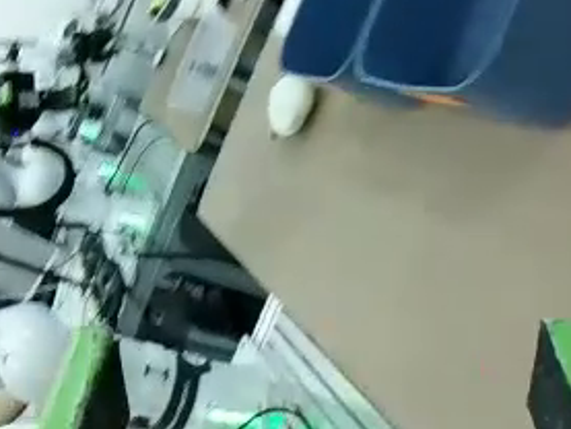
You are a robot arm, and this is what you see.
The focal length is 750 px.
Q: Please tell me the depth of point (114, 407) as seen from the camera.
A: About 13.4 cm.
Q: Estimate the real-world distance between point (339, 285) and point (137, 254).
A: About 146.2 cm.
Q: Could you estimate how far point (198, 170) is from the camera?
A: About 211.6 cm.
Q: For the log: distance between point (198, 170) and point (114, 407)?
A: About 200.1 cm.
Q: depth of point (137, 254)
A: About 209.9 cm.
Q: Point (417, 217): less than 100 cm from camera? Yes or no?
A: Yes.
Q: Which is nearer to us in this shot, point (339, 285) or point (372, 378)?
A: Point (372, 378).
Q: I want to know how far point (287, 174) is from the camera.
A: About 92.5 cm.
